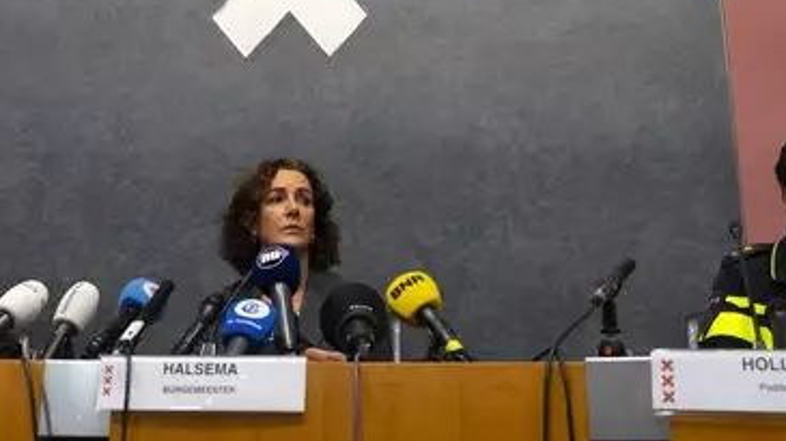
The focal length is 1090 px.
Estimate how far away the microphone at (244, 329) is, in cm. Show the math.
Edge pixels: (219, 326), (277, 326)
Real size across the view ≈ 9.2 cm
Size in the image = 277 − 219 = 58 px
Distance = focal length × real size ÷ size in the image = 1090 × 9.2 ÷ 58 = 172.9 cm
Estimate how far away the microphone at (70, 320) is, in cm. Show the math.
Edge pixels: (88, 281), (49, 359)
Real size across the view ≈ 15.0 cm
Size in the image = √((88 − 49)² + (359 − 281)²) = 87 px
Distance = focal length × real size ÷ size in the image = 1090 × 15.0 ÷ 87 = 187.9 cm
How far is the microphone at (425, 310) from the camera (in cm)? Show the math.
Edge pixels: (406, 271), (445, 360)
Real size across the view ≈ 16.2 cm
Size in the image = √((445 − 406)² + (360 − 271)²) = 97 px
Distance = focal length × real size ÷ size in the image = 1090 × 16.2 ÷ 97 = 182.0 cm
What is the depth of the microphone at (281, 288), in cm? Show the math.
Edge pixels: (287, 245), (284, 351)
Real size across the view ≈ 19.2 cm
Size in the image = √((287 − 284)² + (351 − 245)²) = 106 px
Distance = focal length × real size ÷ size in the image = 1090 × 19.2 ÷ 106 = 197.4 cm
